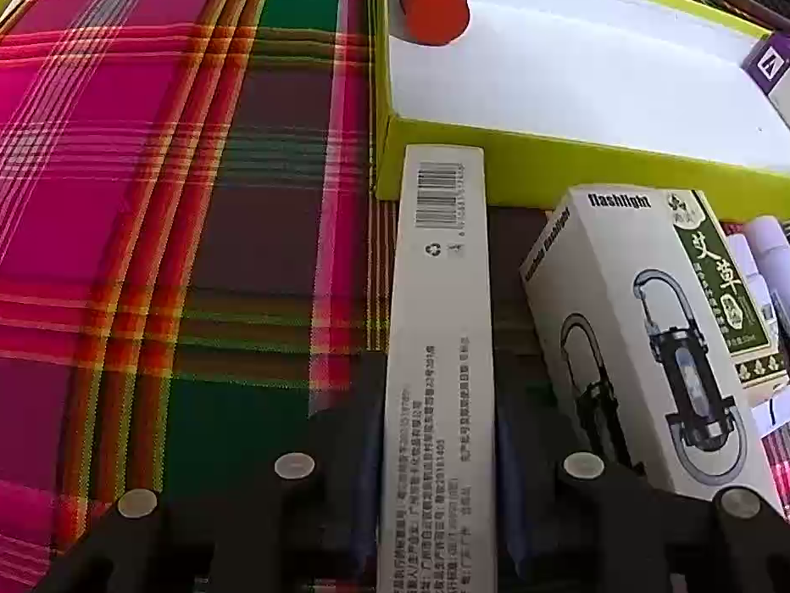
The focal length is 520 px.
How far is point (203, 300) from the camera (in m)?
0.134
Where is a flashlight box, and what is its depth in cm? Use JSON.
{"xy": [648, 330], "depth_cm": 10.5}
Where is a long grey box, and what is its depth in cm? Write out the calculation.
Position in the image: (441, 398)
Edges: (384, 407), (494, 409)
Apparent span = sqrt((494 - 384)^2 + (409 - 407)^2) = 110 px
Actual span ≈ 2.2 cm
Depth = focal length * actual span / apparent span = 520 * 2.2 / 110 = 10.4 cm
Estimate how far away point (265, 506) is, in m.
0.069
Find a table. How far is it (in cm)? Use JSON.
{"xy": [106, 228], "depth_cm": 14.0}
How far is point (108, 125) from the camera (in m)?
0.165
